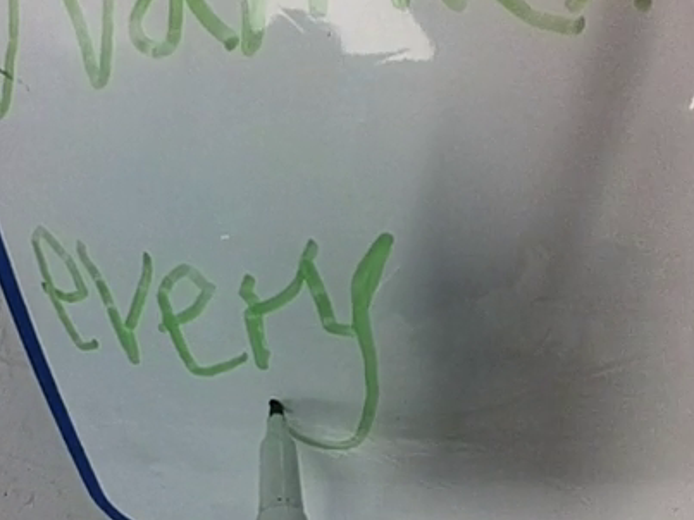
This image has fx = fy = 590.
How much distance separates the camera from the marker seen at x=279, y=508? 10.0 cm.
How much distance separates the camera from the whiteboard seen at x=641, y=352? 11.1 cm.
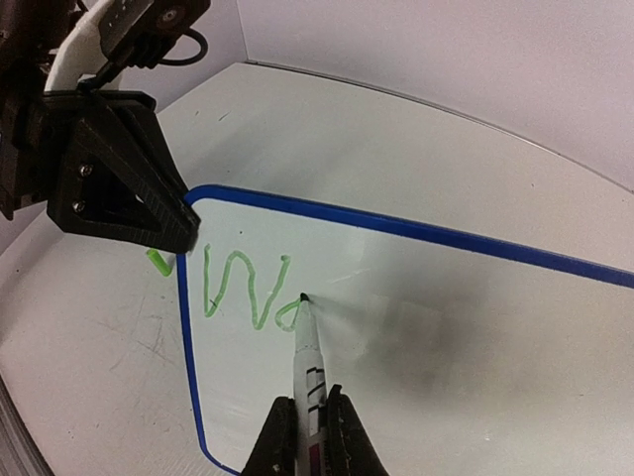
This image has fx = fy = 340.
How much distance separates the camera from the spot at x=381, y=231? 12.0 cm.
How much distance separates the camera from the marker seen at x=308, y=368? 10.1 cm.
